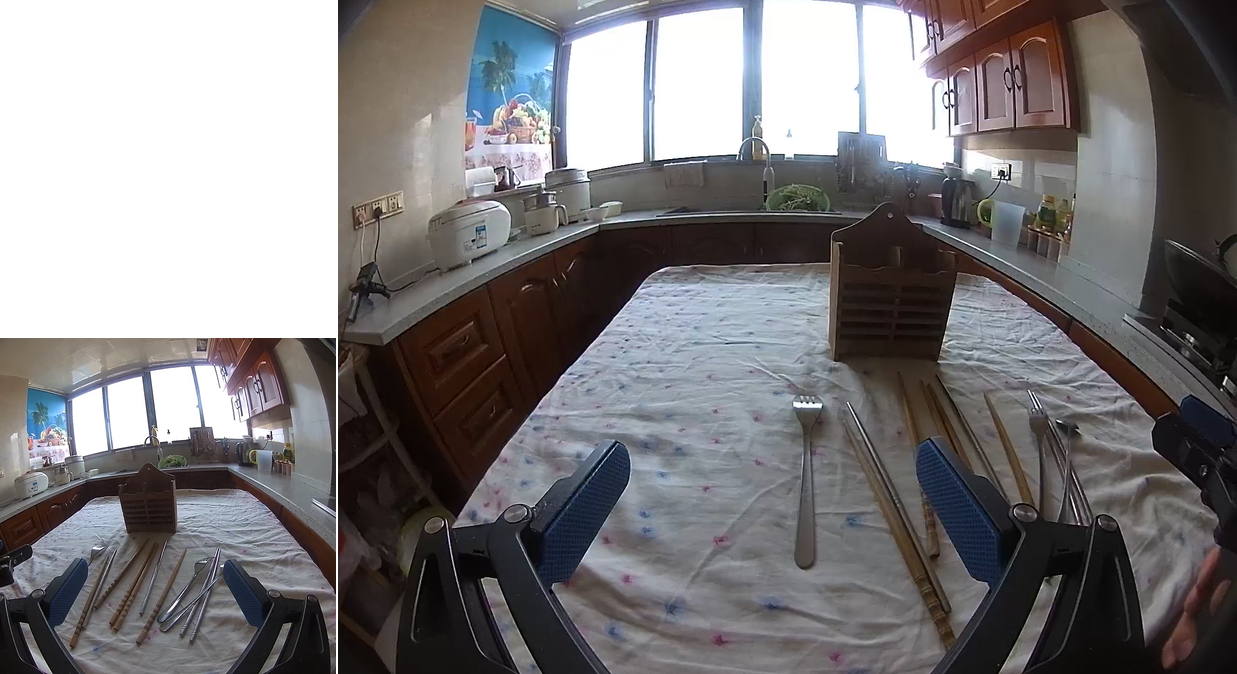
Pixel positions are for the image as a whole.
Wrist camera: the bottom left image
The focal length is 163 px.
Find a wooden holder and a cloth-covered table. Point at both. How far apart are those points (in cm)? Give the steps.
Wooden holder: pixel (148, 504), depth ≈ 42.5 cm
Cloth-covered table: pixel (243, 521), depth ≈ 43.3 cm
Difference in the image plane ≈ 28.5 cm
Depth difference = 43.3 - 42.5 = 0.8 cm
Distance = √(difference in the image plane² + depth difference²) = √(28.5² + 0.8²) = 28.5 cm
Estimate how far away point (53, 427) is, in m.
1.799
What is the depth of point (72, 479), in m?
1.608
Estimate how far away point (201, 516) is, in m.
0.505
